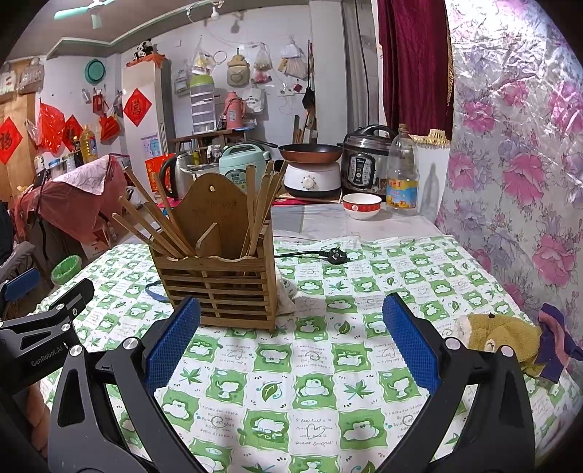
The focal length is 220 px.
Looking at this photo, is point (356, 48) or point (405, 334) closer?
point (405, 334)

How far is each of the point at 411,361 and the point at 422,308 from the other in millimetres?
259

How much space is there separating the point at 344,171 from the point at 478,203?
1.741 ft

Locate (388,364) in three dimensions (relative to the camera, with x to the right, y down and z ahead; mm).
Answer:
(110, 148, 205)

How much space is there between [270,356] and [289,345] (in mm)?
28

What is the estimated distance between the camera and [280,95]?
200.1cm

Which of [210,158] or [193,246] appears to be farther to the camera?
[210,158]

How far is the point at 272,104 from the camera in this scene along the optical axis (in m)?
2.053

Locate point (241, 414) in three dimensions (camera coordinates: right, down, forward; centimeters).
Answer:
(-5.0, 17.9, 16.2)

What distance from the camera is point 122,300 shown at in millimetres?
311

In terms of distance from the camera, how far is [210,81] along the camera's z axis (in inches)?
65.23

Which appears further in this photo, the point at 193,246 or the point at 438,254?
the point at 438,254

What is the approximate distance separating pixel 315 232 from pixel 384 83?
0.793m

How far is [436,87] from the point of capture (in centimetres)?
42.2

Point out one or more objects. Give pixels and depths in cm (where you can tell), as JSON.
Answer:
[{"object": "black power plug", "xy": [336, 255], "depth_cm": 41.9}, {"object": "wooden holder", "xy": [222, 284], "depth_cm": 24.9}, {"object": "tan plush toy", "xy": [499, 336]}, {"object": "green-and-white frog-print tablecloth", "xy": [313, 368], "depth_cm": 21.5}]

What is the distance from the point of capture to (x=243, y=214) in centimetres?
26.8

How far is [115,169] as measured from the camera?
142.3 cm

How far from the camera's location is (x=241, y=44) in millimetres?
1702
